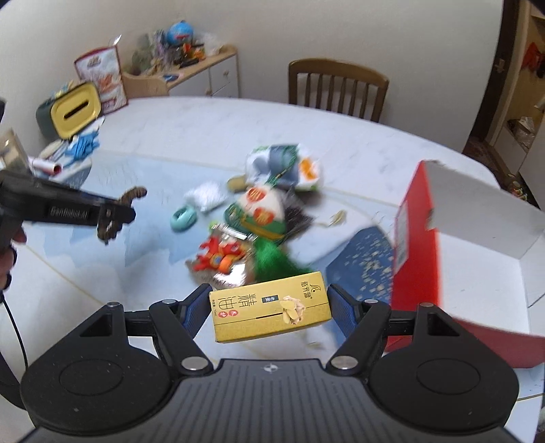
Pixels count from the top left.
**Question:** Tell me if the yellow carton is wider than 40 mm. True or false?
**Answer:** false

